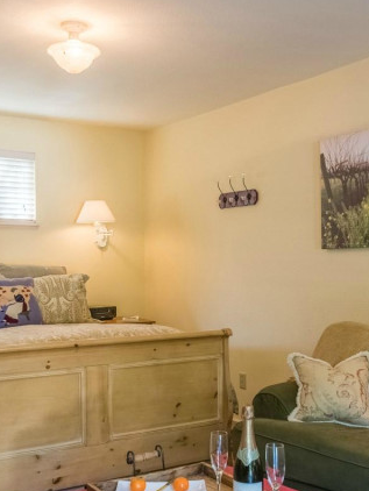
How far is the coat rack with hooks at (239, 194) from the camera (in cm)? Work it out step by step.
Opposite edges: (218, 195), (259, 195)
Actual span: about 29.2 cm
Span in pixels = 259 - 218 = 41 px
Focal length: about 620 px
Depth = focal length * actual span / span in pixels = 620 * 29.2 / 41 = 441.6 cm
